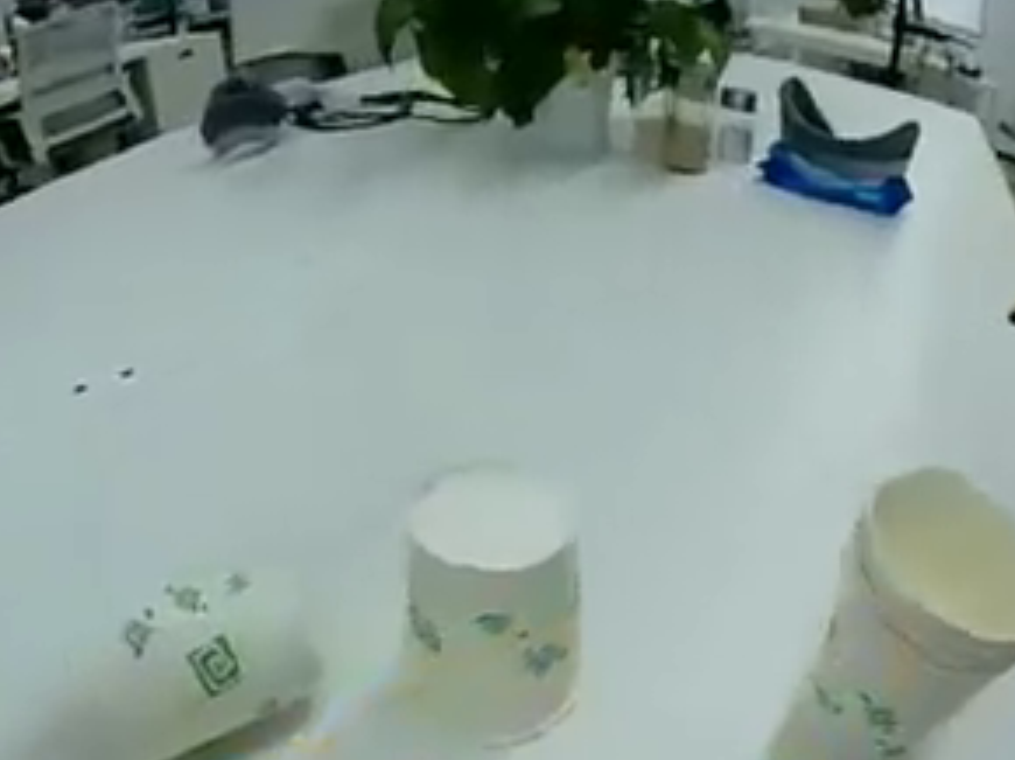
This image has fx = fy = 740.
Viewed upside down, would the plant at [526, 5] look higher in the photo than the paper cup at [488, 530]?

no

If pixel rows were numbered from the bottom of the photo upward, which of the plant or the paper cup would sit on a higher-numbered row?

the plant

